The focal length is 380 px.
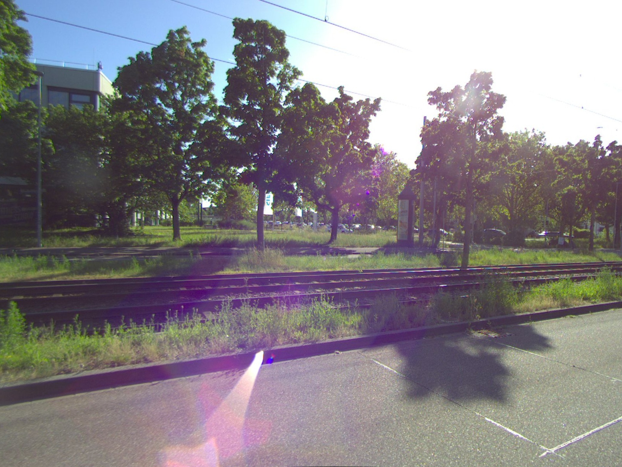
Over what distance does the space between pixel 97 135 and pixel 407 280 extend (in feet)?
85.5

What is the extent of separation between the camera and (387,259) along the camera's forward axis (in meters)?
16.4

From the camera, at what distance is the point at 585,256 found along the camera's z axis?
73.9 ft

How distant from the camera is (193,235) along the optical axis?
30.0 metres

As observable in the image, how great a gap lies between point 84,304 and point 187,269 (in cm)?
432

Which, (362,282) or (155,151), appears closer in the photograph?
(362,282)

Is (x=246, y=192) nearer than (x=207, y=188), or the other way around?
(x=207, y=188)

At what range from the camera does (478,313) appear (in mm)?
6466

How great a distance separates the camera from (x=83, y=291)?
31.1ft

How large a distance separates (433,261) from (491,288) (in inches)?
369

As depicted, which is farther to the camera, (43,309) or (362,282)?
(362,282)

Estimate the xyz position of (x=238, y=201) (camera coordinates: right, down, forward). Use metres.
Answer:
(-9.12, -3.94, 49.42)

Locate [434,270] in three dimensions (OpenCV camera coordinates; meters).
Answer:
(4.98, 1.42, 15.03)

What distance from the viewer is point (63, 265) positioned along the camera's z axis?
11.9 metres

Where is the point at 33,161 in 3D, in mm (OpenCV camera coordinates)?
(-15593, -3916, 22817)

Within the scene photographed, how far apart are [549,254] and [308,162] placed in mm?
16475

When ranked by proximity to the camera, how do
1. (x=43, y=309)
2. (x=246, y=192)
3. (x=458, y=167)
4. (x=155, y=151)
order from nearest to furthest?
(x=43, y=309) < (x=458, y=167) < (x=155, y=151) < (x=246, y=192)

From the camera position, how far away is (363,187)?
3150 cm

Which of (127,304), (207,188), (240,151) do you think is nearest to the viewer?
(127,304)

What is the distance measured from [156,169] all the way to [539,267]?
2131cm

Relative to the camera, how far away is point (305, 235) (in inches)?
1401

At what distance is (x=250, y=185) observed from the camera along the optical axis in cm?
1428

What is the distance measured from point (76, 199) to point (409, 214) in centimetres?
2656
